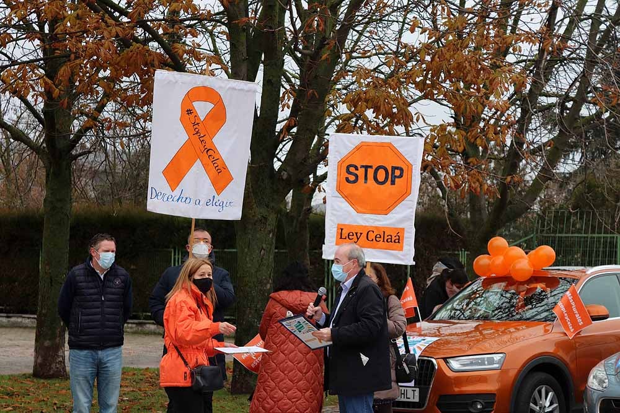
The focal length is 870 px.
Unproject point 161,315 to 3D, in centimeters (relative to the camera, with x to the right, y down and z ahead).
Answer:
(-128, 94, 752)

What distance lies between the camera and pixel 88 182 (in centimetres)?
2214

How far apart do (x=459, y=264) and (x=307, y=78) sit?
3161 millimetres

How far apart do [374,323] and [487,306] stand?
316 cm

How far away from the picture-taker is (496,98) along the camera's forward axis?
34.6 feet

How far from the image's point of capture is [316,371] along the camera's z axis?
25.7 ft

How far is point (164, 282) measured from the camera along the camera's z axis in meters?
7.85

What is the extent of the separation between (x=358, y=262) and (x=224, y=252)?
13.9 meters

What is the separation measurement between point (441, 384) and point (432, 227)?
12505 mm

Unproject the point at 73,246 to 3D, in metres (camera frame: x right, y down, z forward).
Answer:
(-5.94, 1.01, 21.94)

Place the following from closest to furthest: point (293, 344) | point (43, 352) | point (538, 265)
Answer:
point (293, 344), point (538, 265), point (43, 352)

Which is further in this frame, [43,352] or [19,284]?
[19,284]

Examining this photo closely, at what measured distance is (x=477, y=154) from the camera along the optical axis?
16297 mm

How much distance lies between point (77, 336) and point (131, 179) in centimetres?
1600

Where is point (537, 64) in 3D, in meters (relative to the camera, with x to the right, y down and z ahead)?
(3.33, -2.08, 12.76)

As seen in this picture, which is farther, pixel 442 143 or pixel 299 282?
pixel 442 143

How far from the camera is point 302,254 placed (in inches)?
703

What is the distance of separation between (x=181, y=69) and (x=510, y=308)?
466cm

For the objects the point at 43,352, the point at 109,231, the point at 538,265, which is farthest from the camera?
the point at 109,231

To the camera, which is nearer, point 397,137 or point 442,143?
point 397,137

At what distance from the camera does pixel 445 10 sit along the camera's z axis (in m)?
10.8

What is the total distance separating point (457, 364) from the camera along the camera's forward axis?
26.2ft

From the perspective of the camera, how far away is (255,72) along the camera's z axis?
11.5m
